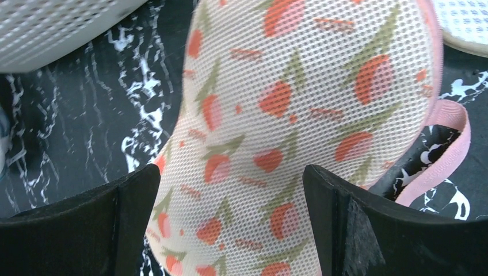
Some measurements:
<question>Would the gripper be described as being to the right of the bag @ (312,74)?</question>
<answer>no</answer>
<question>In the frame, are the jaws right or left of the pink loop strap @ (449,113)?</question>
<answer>left</answer>
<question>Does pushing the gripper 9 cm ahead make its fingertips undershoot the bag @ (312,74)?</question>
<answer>no</answer>
